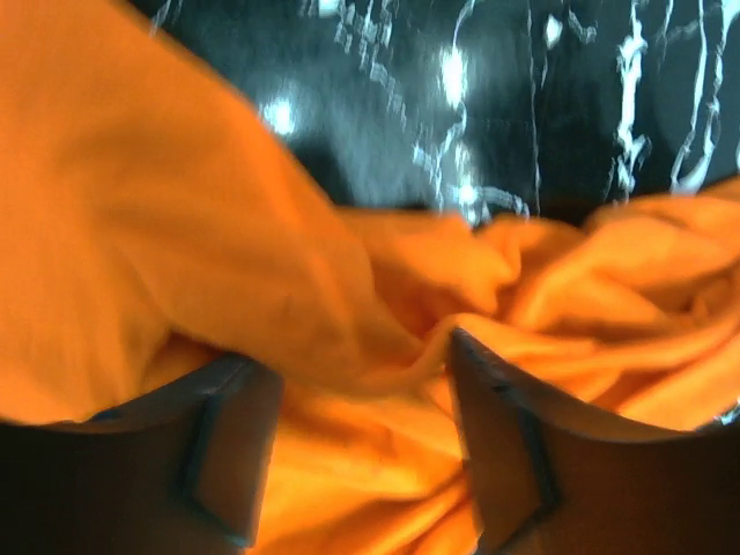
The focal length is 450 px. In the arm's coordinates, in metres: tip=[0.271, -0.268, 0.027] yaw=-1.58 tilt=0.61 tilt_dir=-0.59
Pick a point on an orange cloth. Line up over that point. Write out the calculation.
Orange cloth: at (165, 234)
Where the gripper would land: (365, 340)
Offset right in the image ≈ -0.054 m
Offset up in the image ≈ 0.043 m
Image right, in the arm's axes = (cos(yaw), sin(yaw)) = (cos(-1.58), sin(-1.58)) = (-0.009, -1.000)
Image up, in the arm's axes = (-sin(yaw), cos(yaw)) = (1.000, -0.009)
Move = offset right × image right + offset up × image up = -0.054 × (-0.009, -1.000) + 0.043 × (1.000, -0.009) = (0.043, 0.054) m
Goal = tip + move = (0.271, -0.268) + (0.043, 0.054) = (0.314, -0.214) m
Length of the move = √(0.043² + 0.054²) = 0.069 m
Lined up before the move (within 0.02 m)? 0.069 ≥ 0.02, so no
